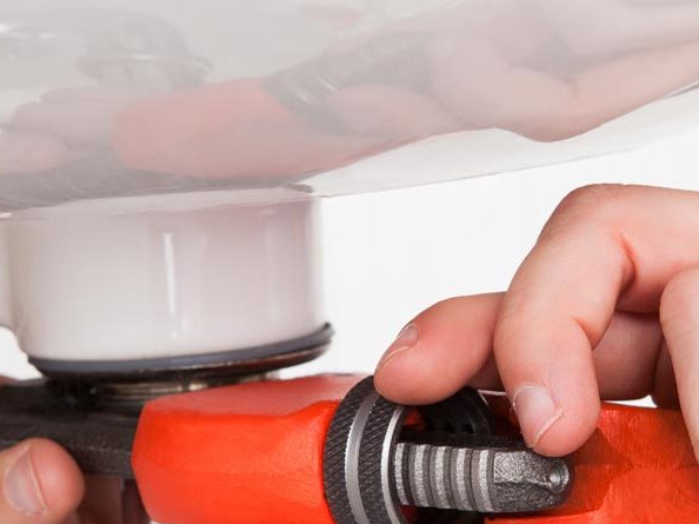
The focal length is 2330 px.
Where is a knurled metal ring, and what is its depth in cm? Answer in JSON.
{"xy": [378, 471], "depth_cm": 53.2}
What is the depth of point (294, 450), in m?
0.54
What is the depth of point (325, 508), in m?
0.54
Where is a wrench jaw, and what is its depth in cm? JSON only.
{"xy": [284, 458], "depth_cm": 54.5}
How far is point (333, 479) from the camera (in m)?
0.54
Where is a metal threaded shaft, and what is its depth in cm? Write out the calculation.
Position in the image: (478, 477)
Edges: (394, 471), (568, 483)
Span in the image = sqrt((568 - 394)^2 + (483 - 471)^2) = 174 px
Physical span: about 4.0 cm
Depth = focal length * physical span / span in the image = 2330 * 4.0 / 174 = 53.6 cm
